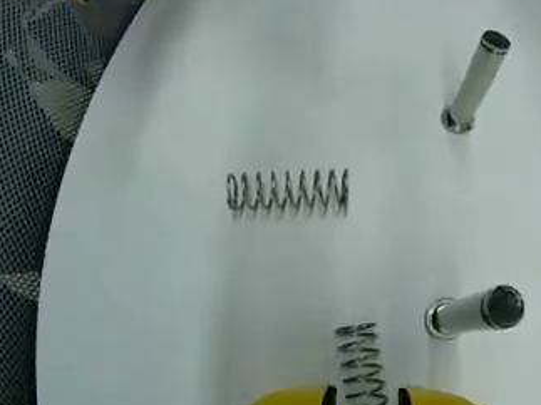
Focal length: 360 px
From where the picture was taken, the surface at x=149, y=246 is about one hundred sixty-one millimetres away.
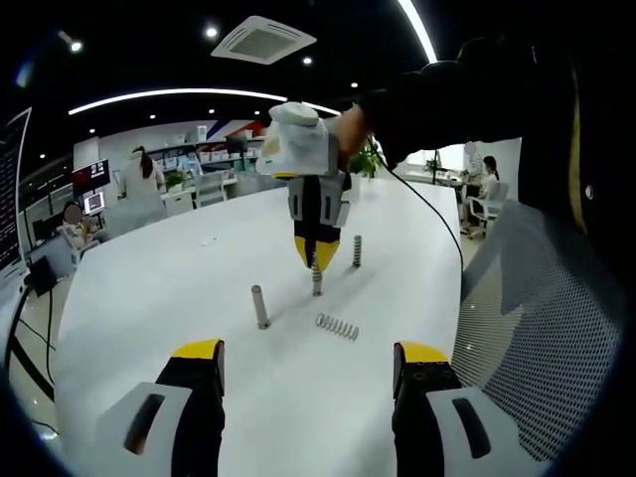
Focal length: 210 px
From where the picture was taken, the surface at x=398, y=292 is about two hundred ninety-eight millimetres away.
